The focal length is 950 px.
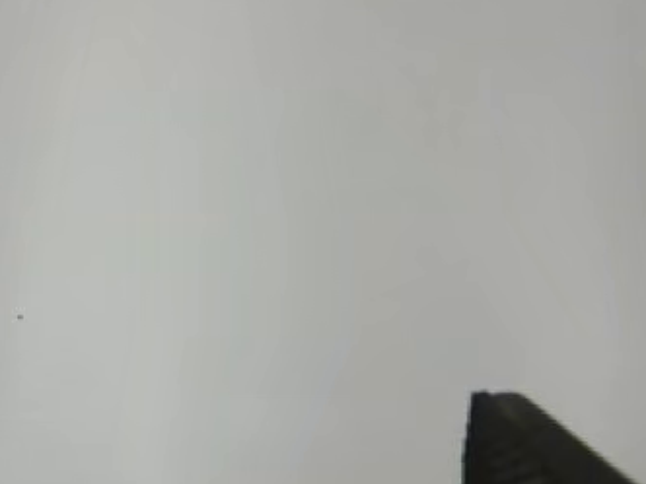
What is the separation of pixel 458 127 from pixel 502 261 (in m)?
0.055

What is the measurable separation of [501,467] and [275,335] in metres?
0.225

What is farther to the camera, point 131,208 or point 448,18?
point 448,18

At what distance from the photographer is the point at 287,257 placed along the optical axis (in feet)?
1.117

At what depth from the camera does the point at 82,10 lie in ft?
1.200

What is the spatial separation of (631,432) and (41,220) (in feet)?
0.708

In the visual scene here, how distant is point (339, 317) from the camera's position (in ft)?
1.098

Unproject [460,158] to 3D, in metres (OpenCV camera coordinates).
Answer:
(0.050, -0.031, 0.362)

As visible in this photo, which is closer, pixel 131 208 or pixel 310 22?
pixel 131 208

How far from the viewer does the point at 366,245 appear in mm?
345

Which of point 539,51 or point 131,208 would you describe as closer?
point 131,208

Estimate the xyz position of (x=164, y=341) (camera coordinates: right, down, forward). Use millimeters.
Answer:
(-54, 34, 324)

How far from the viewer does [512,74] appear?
0.377 meters

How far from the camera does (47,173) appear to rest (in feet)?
1.118

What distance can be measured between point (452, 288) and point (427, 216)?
1.11 inches

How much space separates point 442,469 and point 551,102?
147 millimetres

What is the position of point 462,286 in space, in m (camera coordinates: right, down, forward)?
(0.049, 0.016, 0.344)

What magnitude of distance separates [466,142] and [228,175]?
9.0cm

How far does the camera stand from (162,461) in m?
0.309

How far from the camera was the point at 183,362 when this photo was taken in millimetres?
322

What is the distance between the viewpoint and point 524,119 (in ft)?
1.217
